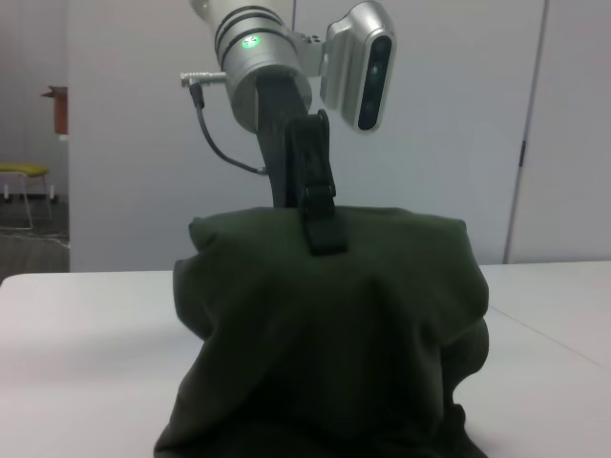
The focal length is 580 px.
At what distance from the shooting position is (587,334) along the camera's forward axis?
0.685 metres

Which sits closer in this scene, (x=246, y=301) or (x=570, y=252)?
(x=246, y=301)

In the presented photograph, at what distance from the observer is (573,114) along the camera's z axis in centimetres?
96.9

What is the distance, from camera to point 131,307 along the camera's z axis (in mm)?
650

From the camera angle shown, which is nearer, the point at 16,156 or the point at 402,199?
the point at 402,199

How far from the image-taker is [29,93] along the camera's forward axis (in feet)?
14.257

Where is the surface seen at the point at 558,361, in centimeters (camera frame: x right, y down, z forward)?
(25.4, 13.3, 59.8)

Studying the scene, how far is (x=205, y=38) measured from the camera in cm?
95.5

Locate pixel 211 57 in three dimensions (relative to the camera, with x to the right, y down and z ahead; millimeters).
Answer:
(-165, -289, 965)

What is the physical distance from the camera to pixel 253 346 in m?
0.290

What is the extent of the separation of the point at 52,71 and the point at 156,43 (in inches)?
152.50

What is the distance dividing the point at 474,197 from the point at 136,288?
57.6cm

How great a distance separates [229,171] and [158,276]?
290 millimetres

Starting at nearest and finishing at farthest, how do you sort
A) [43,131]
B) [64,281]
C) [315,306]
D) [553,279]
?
[315,306] < [64,281] < [553,279] < [43,131]

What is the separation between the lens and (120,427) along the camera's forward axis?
0.409 metres

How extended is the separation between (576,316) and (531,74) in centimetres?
40.8

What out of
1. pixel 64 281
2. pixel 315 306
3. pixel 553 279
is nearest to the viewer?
pixel 315 306

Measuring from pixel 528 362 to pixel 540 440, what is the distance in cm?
15.7

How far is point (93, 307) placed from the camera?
25.17 inches

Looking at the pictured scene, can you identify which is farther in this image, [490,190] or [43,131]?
[43,131]

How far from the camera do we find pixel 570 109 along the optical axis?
965 mm

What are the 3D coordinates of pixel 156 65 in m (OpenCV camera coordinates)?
(-0.257, -0.276, 0.967)

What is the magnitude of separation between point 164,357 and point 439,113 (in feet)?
2.071
